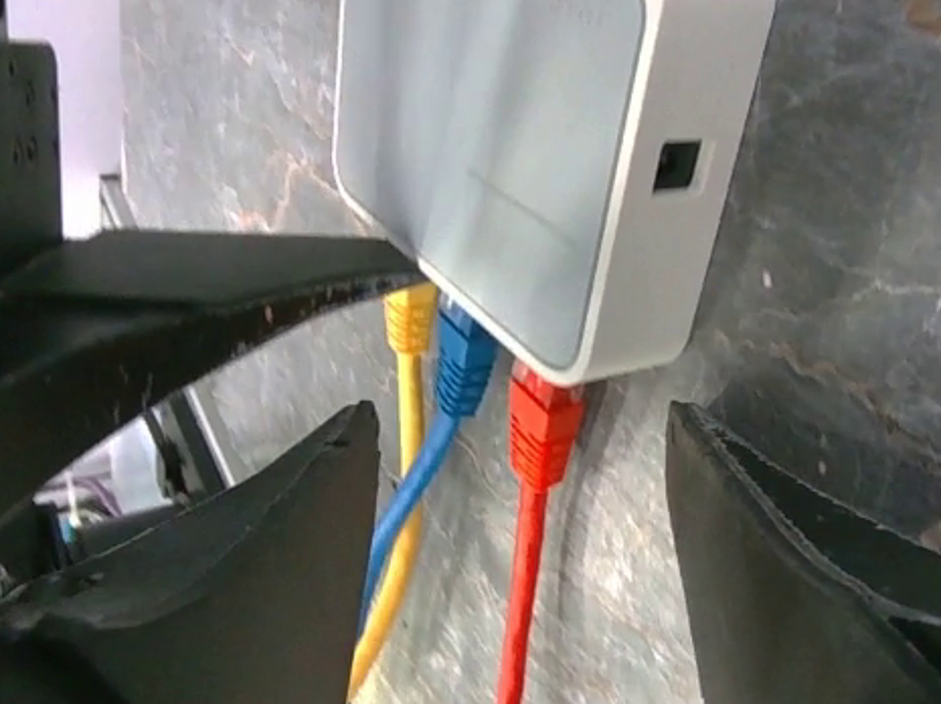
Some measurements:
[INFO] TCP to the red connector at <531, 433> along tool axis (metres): 0.009
